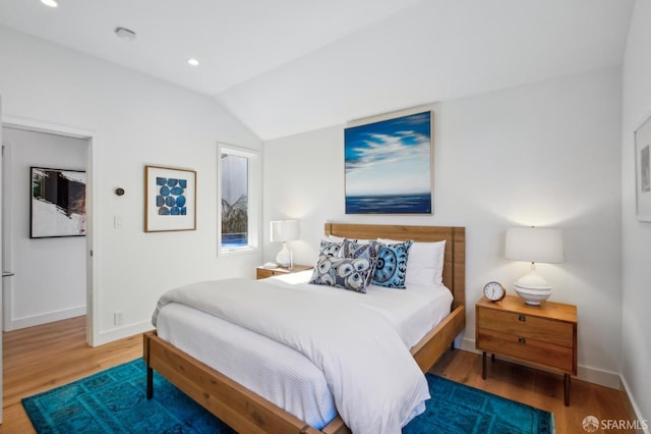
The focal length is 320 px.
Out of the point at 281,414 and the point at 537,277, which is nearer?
the point at 281,414

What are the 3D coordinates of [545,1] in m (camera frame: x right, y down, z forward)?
(1.39, -1.36, 2.01)

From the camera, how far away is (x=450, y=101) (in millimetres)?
2994

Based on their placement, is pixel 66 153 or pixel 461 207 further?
pixel 66 153

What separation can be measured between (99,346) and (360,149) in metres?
3.28

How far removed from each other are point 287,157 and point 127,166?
6.19 feet

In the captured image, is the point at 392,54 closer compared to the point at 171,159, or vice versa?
the point at 392,54

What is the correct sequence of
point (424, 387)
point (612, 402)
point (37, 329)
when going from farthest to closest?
1. point (37, 329)
2. point (612, 402)
3. point (424, 387)

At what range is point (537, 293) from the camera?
234cm

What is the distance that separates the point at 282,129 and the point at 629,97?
338 cm

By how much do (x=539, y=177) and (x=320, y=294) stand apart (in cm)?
200

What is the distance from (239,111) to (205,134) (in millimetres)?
536

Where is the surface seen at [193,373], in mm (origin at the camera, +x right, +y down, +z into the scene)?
(-765, 907, 1853)

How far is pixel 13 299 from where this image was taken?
349 cm

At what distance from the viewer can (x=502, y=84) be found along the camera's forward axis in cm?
269

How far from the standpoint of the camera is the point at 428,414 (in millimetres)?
2029

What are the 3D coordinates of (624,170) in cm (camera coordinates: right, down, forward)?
(208, -32, 222)

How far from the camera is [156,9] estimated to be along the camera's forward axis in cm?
234

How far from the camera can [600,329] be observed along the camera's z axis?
7.75 ft

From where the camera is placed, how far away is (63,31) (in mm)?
2627

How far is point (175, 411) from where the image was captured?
6.77 ft

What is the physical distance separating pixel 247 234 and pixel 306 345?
11.1 feet

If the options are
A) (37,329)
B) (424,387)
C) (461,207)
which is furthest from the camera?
(37,329)
